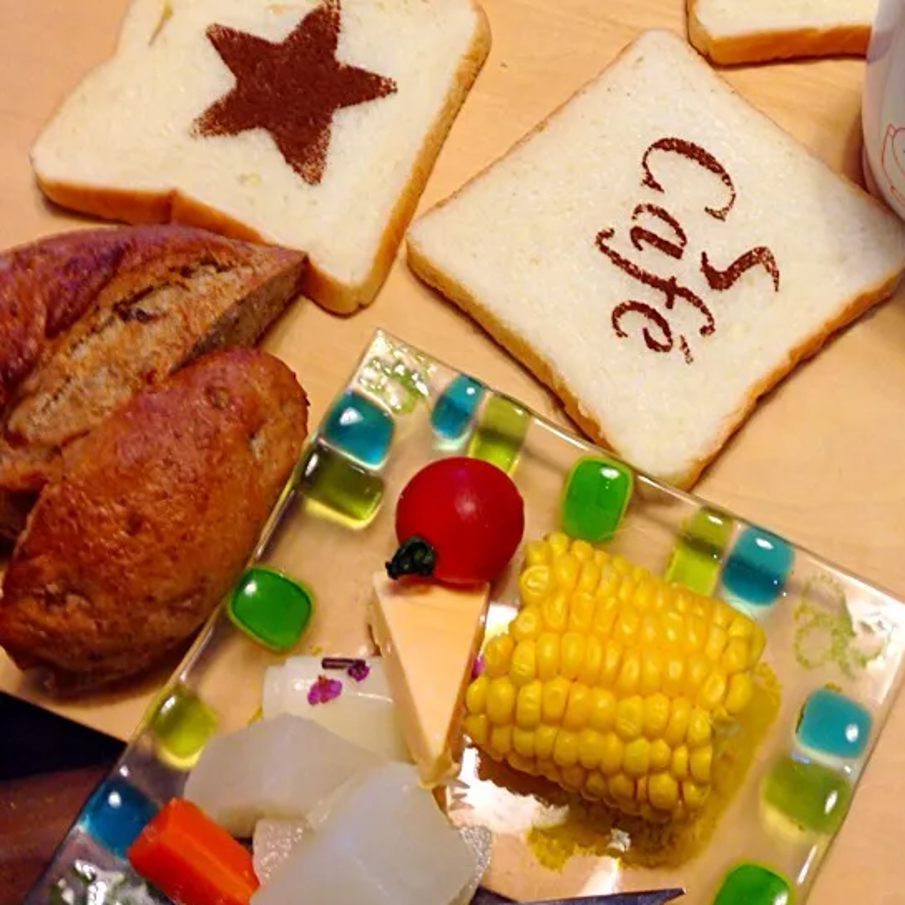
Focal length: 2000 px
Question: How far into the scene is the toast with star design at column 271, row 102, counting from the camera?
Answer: 59.5 cm

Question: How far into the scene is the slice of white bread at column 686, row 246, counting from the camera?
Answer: 58.0 cm

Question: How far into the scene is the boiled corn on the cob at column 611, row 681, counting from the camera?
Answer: 49.5 cm

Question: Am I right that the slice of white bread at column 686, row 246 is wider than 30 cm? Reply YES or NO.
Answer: NO

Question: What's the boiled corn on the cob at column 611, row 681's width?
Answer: 5.7 cm

